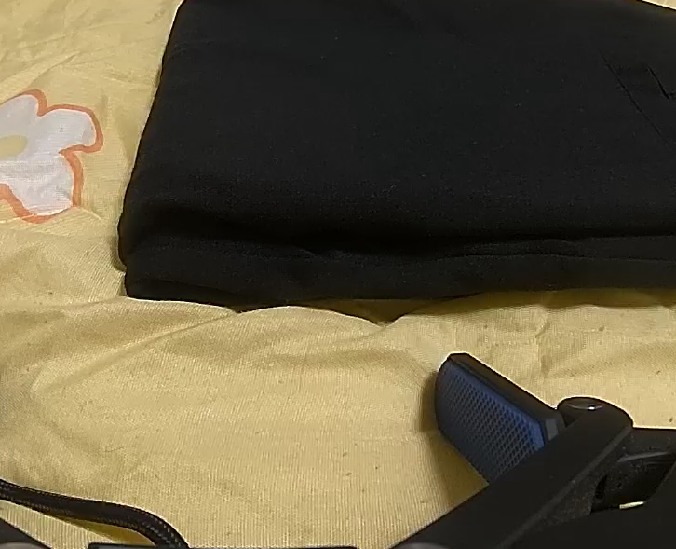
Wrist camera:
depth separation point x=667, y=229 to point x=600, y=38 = 0.093m
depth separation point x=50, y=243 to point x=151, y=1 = 0.150m
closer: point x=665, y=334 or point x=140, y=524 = point x=140, y=524
